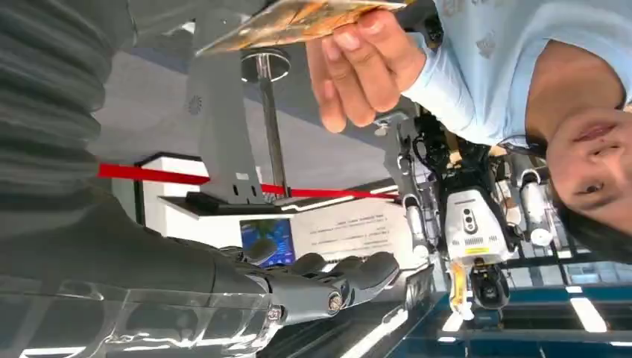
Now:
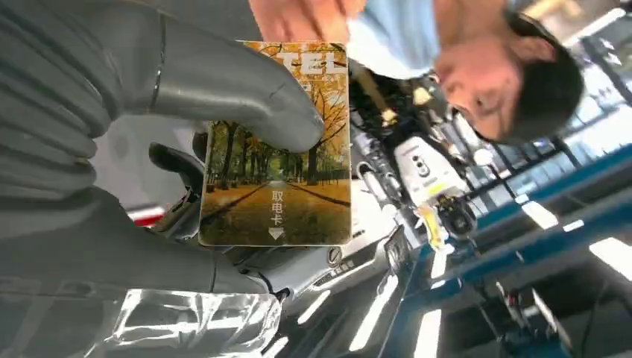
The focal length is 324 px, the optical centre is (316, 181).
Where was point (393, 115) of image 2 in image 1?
[460, 159]
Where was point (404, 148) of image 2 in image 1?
[459, 197]
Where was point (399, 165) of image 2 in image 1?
[447, 212]
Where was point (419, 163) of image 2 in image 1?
[468, 218]
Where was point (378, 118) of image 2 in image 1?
[444, 158]
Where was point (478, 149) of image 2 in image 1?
[537, 227]
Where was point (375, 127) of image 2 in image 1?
[438, 165]
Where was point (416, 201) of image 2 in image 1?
[452, 253]
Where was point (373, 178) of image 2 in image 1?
[416, 214]
